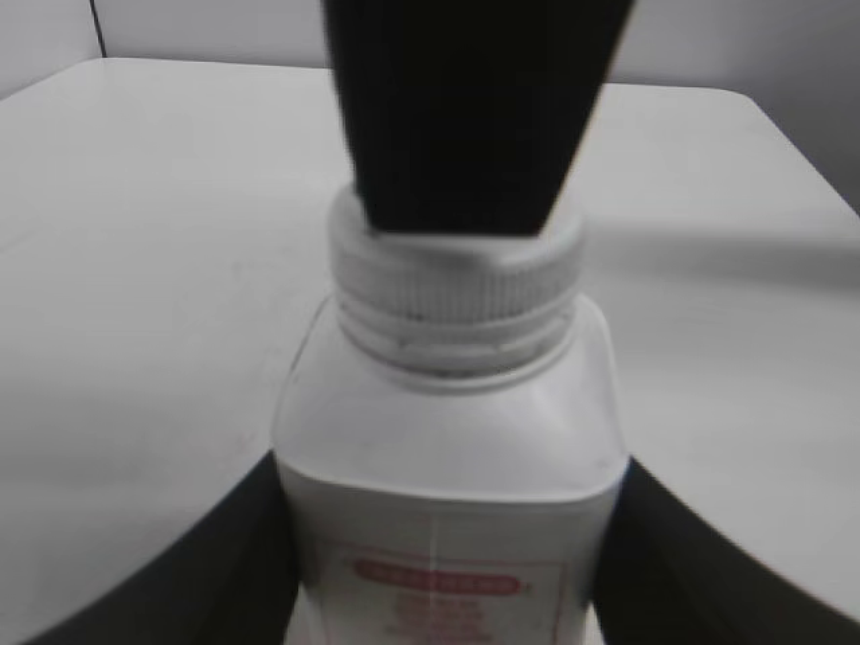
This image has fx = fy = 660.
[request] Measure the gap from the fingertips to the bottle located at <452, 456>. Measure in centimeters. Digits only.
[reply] 2.8
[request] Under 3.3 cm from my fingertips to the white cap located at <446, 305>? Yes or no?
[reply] no
